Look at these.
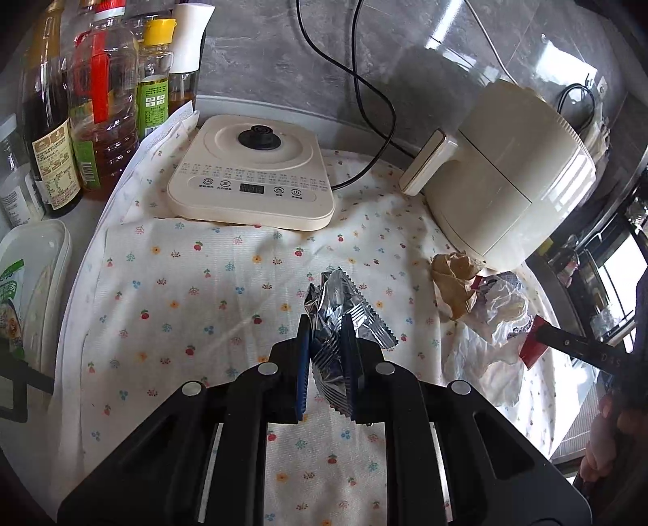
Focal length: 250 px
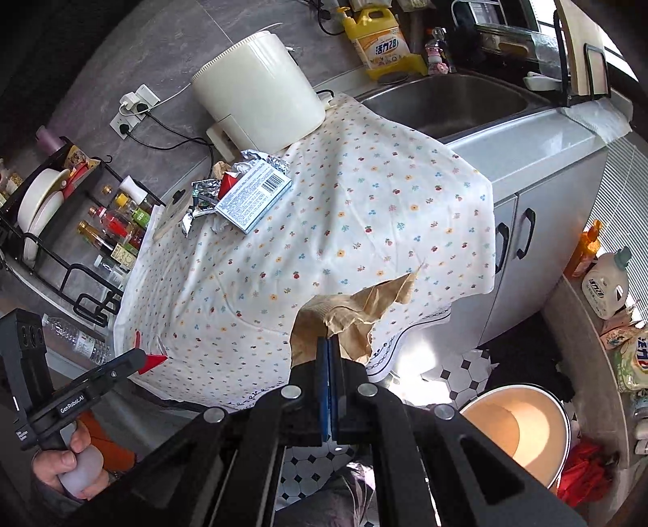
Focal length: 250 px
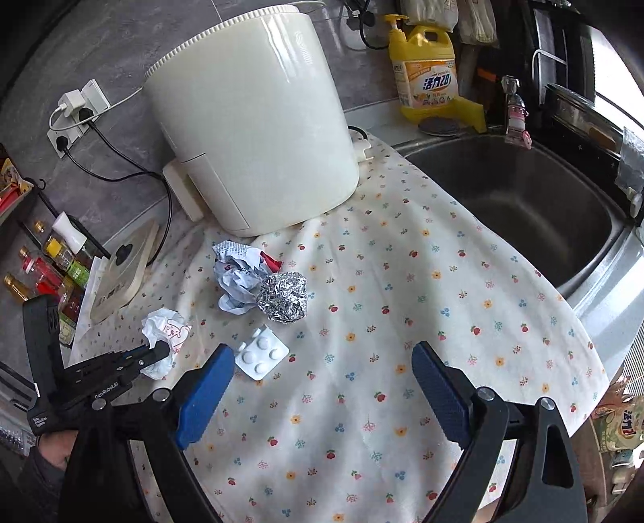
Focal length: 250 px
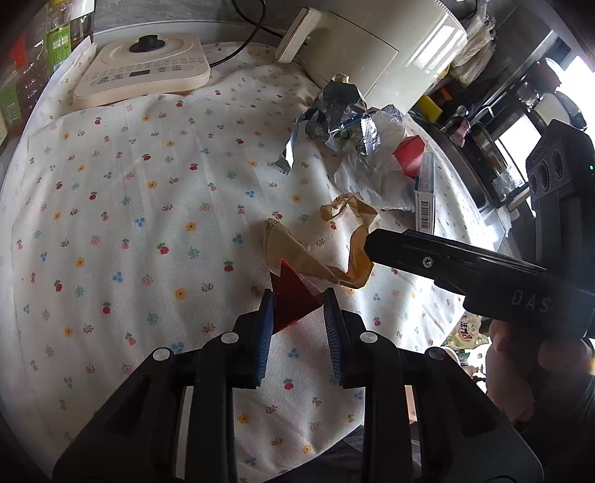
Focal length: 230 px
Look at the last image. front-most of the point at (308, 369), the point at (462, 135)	The point at (308, 369).
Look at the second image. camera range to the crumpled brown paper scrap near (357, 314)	13.2 cm.
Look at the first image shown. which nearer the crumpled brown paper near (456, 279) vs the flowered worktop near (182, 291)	The flowered worktop.
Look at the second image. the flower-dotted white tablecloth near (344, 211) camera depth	26.5 cm.
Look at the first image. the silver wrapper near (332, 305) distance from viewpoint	12.5 cm.
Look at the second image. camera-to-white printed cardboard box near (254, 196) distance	33.7 cm.
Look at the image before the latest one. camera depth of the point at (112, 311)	30.9 cm.
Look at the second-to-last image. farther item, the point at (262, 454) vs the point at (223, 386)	The point at (262, 454).
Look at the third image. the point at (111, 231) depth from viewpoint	43.2 cm.
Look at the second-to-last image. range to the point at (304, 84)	18.0 cm.
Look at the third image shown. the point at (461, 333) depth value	15.7 cm.
